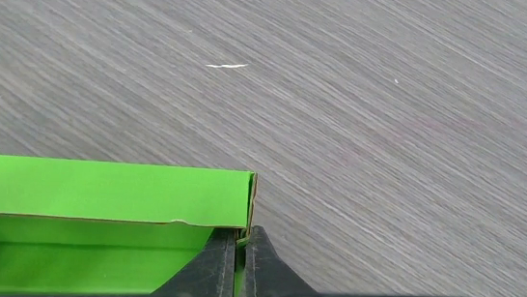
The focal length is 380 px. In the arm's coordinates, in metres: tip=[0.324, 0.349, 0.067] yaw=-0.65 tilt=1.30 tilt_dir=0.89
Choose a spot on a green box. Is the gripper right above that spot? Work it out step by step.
Green box: pixel (30, 225)
Going straight down, the gripper lands at: (240, 233)
Offset right in the image ≈ -0.087 m
Offset up in the image ≈ 0.004 m
Image right, in the arm's axes = (cos(yaw), sin(yaw)) = (cos(-0.65), sin(-0.65)) = (0.796, -0.605)
Image up, in the arm's axes = (-sin(yaw), cos(yaw)) = (0.605, 0.796)
Move = offset right · image right + offset up · image up = -0.087 · (0.796, -0.605) + 0.004 · (0.605, 0.796) = (-0.067, 0.056) m
Goal = tip + move = (0.324, 0.349) + (-0.067, 0.056) = (0.257, 0.405) m
Length of the move = √((-0.067)² + 0.056²) = 0.087 m
Lined up (within 0.02 m)? 0.087 ≥ 0.02, so no
